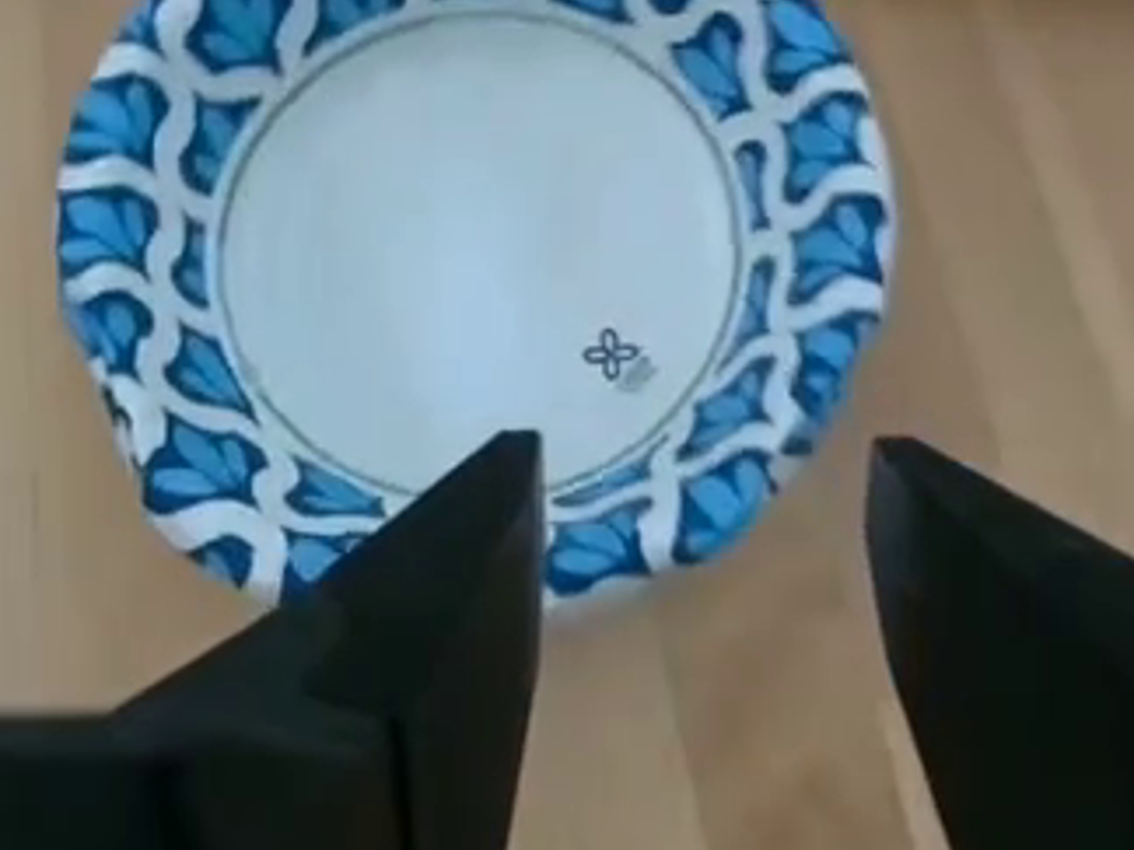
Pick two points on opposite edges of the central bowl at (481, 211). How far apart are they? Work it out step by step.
Real size ≈ 17.3 cm
Edges: (61, 215), (890, 236)
Size in pixels = sqrt((890 - 61)^2 + (236 - 215)^2) = 829 px
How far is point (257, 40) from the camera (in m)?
0.27
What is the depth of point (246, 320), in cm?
26.4
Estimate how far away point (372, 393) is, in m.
0.26
